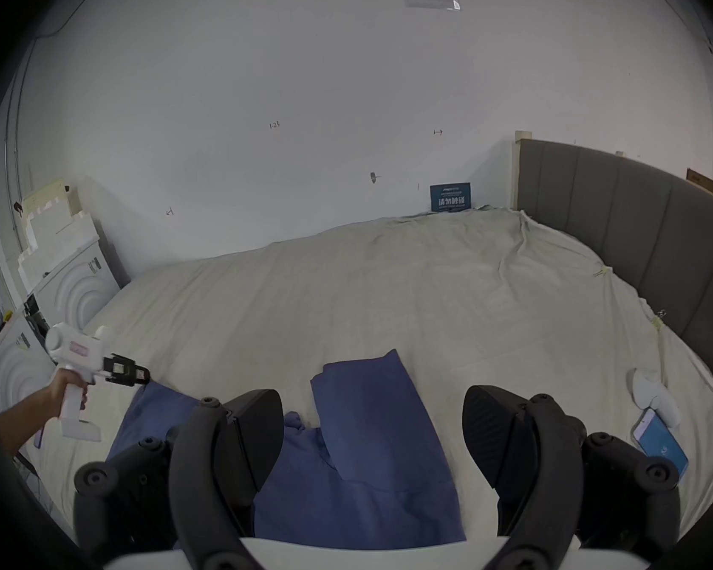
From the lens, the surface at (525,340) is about 33.0 cm away.
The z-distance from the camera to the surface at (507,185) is 86.2 cm.
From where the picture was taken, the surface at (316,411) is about 31.8 cm away.
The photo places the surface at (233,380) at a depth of 38.4 cm.
